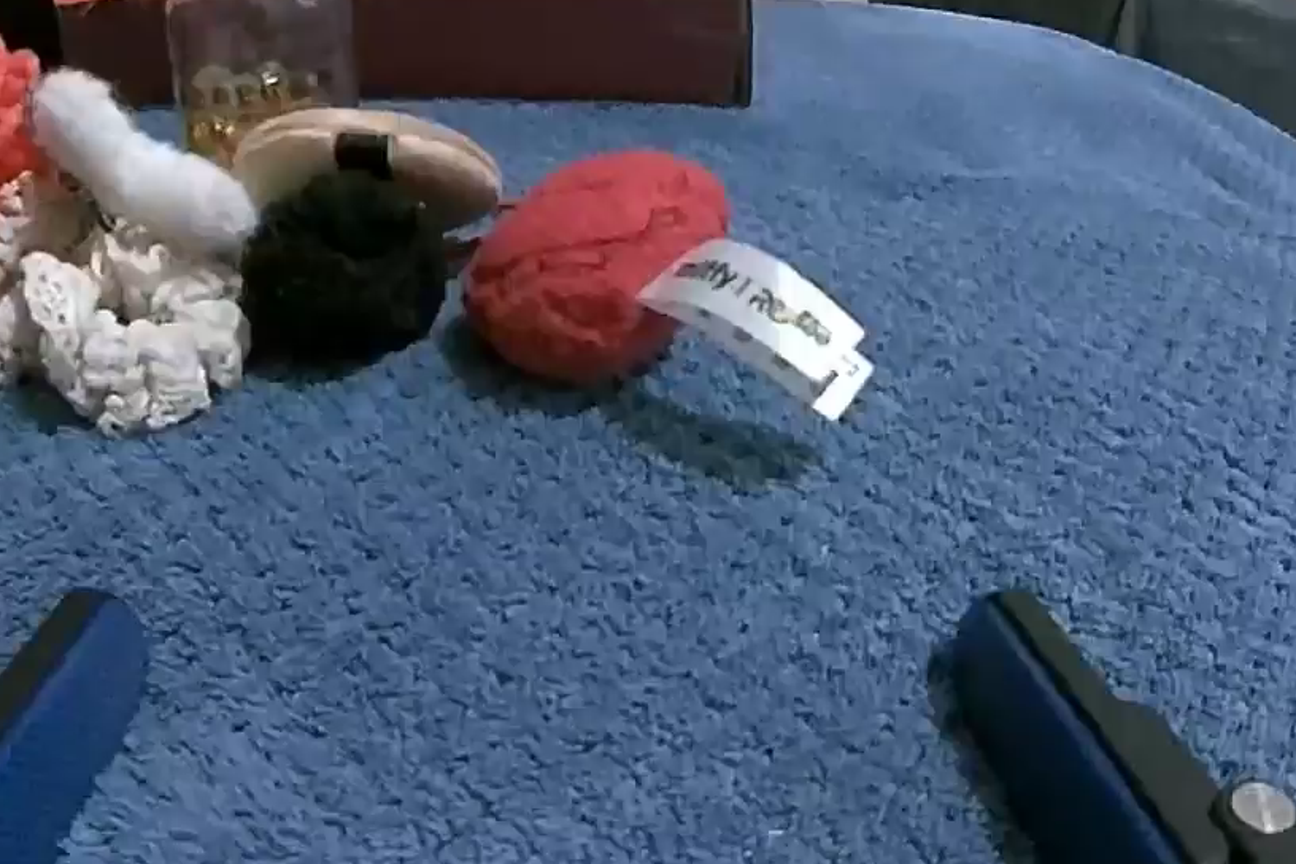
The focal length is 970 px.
Suppose the picture is reflected across a vertical line. Would the black pompom then sit to the left or right of the white tag @ 726,291?
right
Could the gripper sweep through the whole right half of the photo and hit the black pompom?
no
